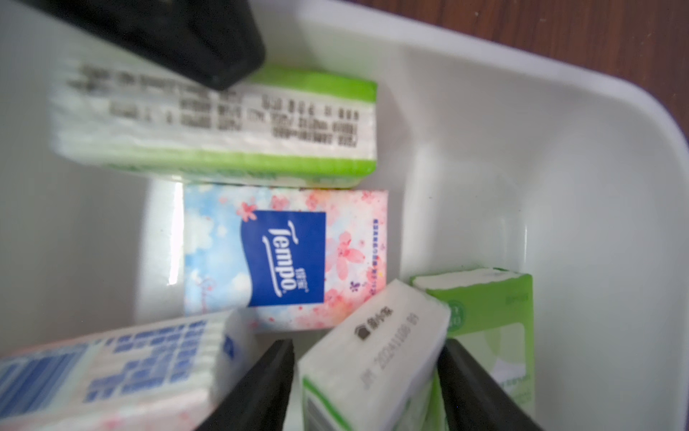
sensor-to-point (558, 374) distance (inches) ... 5
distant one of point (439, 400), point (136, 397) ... point (439, 400)
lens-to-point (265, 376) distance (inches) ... 3
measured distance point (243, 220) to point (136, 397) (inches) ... 2
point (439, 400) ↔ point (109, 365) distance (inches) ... 4
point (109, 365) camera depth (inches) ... 3
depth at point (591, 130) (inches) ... 3
